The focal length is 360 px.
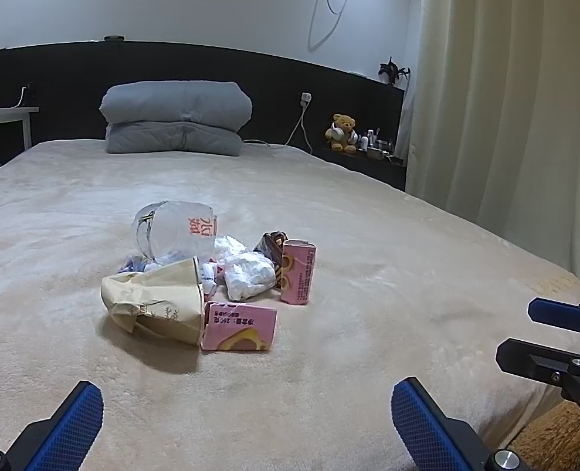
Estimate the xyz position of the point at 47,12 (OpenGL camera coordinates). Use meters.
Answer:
(-1.297, 1.346, -1.427)

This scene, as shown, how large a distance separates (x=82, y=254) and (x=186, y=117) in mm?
1268

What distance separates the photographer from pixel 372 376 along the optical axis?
31.4 cm

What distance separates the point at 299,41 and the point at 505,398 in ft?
7.540

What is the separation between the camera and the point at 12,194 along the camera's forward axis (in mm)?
651

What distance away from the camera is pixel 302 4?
6.684 ft

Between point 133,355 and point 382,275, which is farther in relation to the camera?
point 382,275

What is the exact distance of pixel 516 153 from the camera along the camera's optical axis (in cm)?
143.3

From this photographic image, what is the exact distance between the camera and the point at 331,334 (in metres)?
0.354

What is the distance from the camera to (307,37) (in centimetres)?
213.2

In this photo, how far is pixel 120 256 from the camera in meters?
0.420

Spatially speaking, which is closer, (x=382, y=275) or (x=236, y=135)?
(x=382, y=275)

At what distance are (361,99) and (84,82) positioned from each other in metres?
1.759

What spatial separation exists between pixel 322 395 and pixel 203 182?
756mm

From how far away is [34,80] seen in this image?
1504mm

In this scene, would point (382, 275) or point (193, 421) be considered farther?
point (382, 275)

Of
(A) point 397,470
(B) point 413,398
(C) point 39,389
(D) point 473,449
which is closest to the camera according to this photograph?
(D) point 473,449

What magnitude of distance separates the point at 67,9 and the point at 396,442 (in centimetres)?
233.3

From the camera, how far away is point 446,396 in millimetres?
308

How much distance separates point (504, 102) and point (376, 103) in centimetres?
105.5

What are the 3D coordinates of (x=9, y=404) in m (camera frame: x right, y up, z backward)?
(-0.198, -0.115, -0.179)

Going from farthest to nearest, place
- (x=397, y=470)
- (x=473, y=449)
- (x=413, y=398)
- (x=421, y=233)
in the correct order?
(x=421, y=233) > (x=397, y=470) > (x=413, y=398) > (x=473, y=449)

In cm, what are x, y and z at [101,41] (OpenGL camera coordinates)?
(-98.6, 112.2, -160.7)
